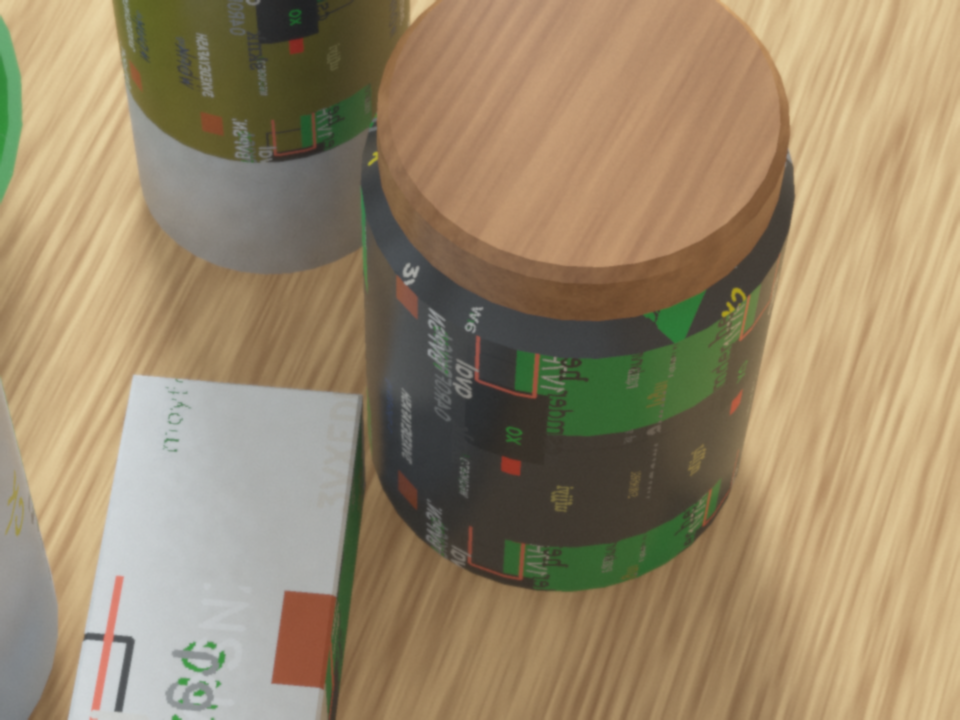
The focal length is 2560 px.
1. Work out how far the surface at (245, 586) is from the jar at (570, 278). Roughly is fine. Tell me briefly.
It's about 94 millimetres.
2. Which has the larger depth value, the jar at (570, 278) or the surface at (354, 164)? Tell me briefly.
The surface at (354, 164).
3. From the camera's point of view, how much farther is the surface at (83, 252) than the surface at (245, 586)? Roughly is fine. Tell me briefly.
by 84 millimetres
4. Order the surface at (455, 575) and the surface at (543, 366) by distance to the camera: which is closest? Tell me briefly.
Closer: the surface at (543, 366)
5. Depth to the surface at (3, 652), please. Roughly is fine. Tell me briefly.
Roughly 461 millimetres from the viewpoint.
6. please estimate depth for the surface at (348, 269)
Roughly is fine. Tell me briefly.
Looks like 552 millimetres.
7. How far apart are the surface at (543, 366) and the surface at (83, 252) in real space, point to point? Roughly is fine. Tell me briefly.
Estimated: 154 millimetres.
